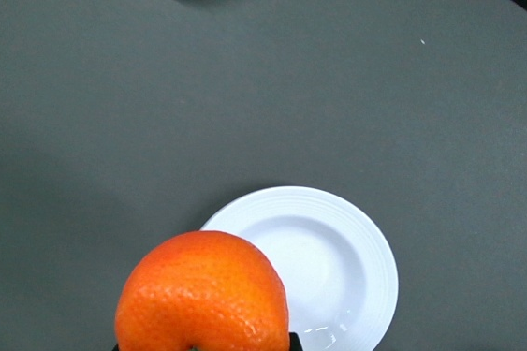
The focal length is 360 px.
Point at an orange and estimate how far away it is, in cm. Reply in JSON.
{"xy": [203, 320], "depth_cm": 11.6}
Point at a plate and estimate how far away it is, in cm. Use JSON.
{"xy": [329, 255], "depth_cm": 38.0}
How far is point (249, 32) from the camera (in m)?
0.35
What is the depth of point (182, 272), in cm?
12.2
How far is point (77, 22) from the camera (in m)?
0.36
